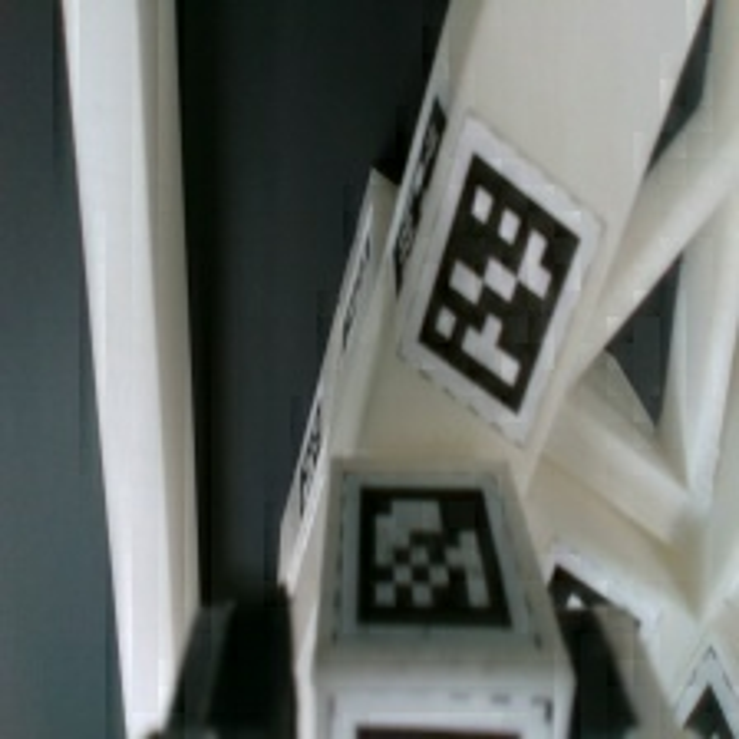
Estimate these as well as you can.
Q: camera to the spot at pixel <516, 450> distance pls
Options: 4 cm | 9 cm | 6 cm | 13 cm
A: 9 cm
Q: is the spot at pixel <57, 239> nearer to camera compared to the spot at pixel <367, 443>
Options: Yes | No
A: No
Q: How far are the spot at pixel <31, 57> and the spot at pixel <367, 443> from each other?
Options: 50 cm | 28 cm | 15 cm
A: 15 cm
Q: Guess how far the spot at pixel <107, 252> is from the lens.
Options: 2 cm | 8 cm | 4 cm | 16 cm
A: 16 cm
Q: So is the spot at pixel <31, 57> further from the camera than 7.2 cm, would you say?
Options: No | Yes
A: Yes
Q: What's the camera depth reading for the spot at pixel <206, 361>?
Options: 7 cm | 12 cm | 34 cm | 20 cm
A: 20 cm
Q: How far does the spot at pixel <57, 239> sit from the spot at pixel <206, 361>?
Options: 11 cm | 6 cm
A: 6 cm
